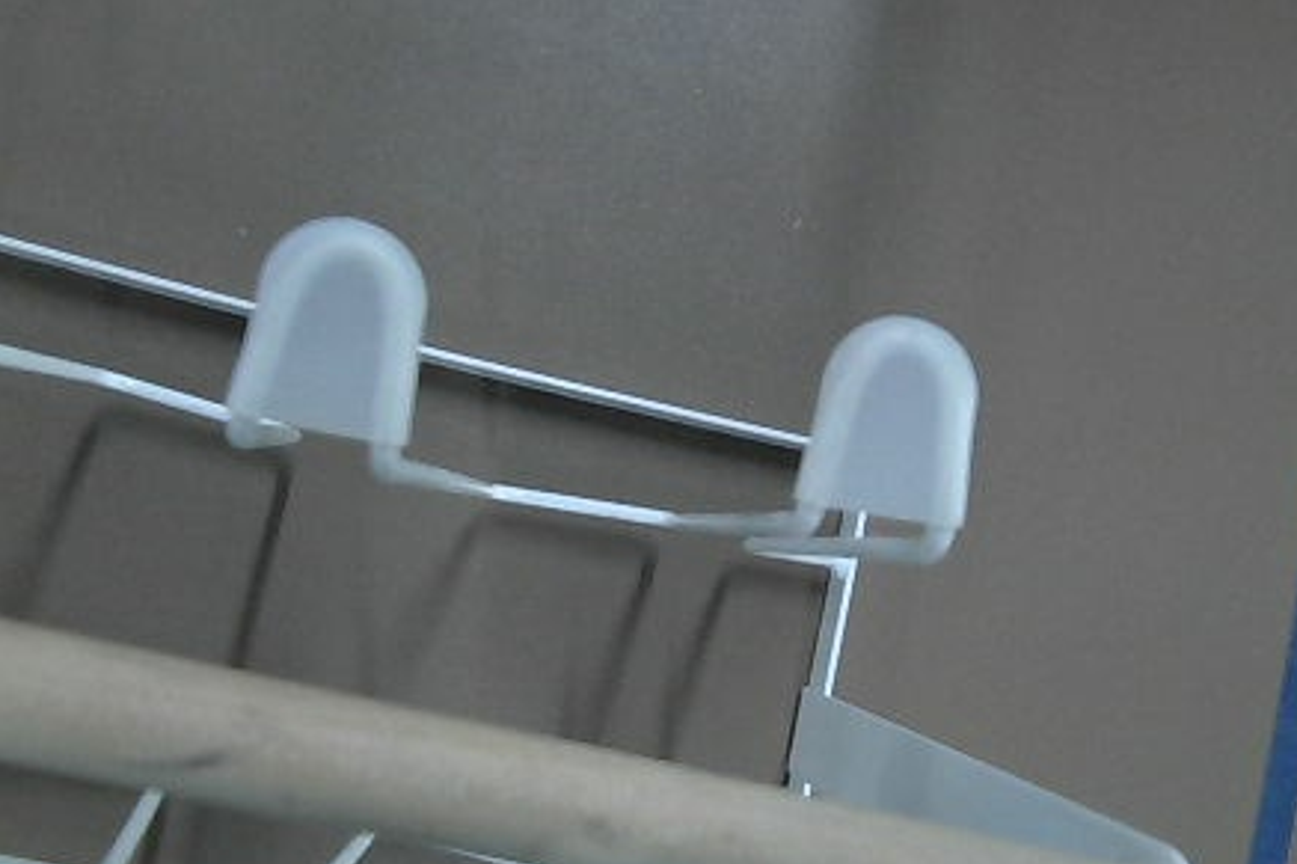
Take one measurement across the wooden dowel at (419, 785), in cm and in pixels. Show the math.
Real span ≈ 1.3 cm
Endpoints: (408, 839), (435, 714)
Span in the image = sqrt((435 - 408)^2 + (839 - 714)^2) = 128 px
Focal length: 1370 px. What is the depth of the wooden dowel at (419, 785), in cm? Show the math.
Distance = focal length * real span / span in the image = 1370 * 1.3 / 128 = 13.9 cm
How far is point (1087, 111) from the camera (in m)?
0.343
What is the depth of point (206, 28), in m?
0.313
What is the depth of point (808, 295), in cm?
32.9
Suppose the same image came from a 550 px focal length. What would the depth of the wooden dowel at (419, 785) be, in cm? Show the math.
Distance = focal length * real span / span in the image = 550 * 1.3 / 128 = 5.6 cm
